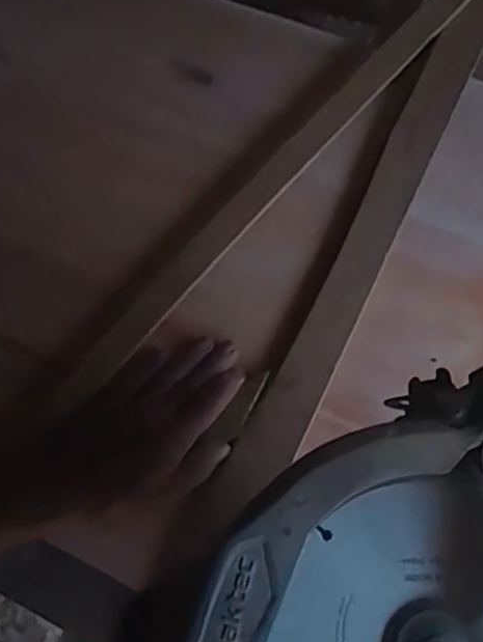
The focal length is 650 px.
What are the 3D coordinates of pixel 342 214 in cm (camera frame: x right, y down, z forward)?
(8.7, -8.9, 55.8)

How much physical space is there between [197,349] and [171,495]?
0.121 metres

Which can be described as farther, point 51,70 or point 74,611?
point 51,70

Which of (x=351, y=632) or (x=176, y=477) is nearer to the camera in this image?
(x=351, y=632)

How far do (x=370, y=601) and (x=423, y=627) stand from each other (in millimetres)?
26

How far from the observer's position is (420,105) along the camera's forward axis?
0.574 m

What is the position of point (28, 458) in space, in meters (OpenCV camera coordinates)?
(-0.159, 0.106, 0.492)

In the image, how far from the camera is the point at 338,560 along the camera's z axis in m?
0.291

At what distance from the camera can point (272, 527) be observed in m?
0.279

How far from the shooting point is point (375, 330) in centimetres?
56.2

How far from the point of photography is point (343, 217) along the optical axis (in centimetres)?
55.7

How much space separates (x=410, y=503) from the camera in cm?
30.2

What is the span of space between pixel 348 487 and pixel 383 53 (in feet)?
1.431

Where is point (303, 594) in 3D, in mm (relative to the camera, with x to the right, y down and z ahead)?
(28, 123, 282)

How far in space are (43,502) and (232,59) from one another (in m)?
0.431

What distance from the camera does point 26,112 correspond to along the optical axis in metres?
0.658

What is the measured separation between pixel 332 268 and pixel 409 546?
284 mm

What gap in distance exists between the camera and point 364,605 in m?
0.286

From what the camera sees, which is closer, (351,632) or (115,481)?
(351,632)

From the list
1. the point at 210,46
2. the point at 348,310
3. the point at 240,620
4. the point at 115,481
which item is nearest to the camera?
the point at 240,620

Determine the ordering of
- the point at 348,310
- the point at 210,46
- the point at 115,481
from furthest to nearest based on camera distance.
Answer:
1. the point at 210,46
2. the point at 348,310
3. the point at 115,481

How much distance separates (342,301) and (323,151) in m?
0.136

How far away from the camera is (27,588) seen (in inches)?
20.06
